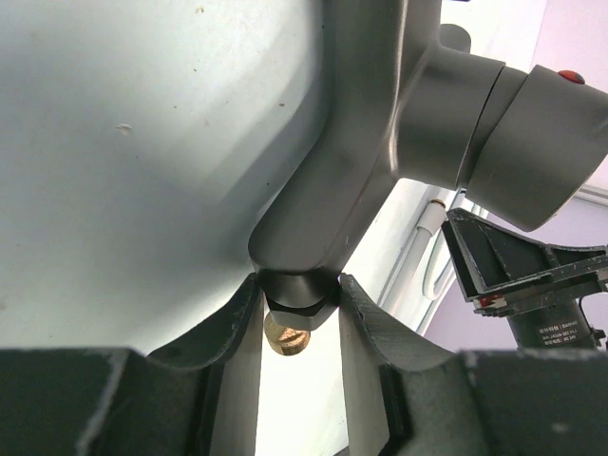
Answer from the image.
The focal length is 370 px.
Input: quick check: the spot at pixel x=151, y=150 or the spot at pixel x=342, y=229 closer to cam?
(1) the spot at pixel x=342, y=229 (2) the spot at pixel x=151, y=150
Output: (2)
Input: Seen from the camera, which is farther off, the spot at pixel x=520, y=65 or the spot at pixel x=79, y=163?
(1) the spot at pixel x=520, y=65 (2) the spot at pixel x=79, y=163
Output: (1)
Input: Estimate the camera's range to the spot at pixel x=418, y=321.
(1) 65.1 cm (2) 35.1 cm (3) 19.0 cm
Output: (1)
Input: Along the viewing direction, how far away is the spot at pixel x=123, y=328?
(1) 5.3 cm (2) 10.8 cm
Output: (2)
